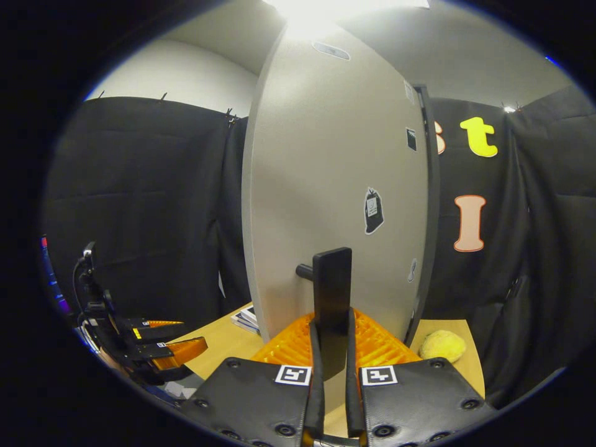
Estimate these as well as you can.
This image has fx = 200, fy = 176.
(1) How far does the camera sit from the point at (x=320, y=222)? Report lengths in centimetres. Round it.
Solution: 15 cm
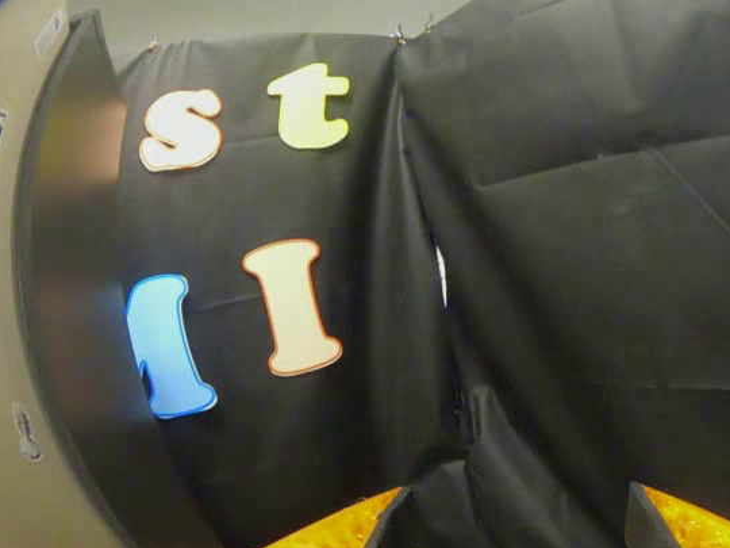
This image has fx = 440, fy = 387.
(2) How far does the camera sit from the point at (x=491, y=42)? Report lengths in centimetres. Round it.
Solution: 77 cm
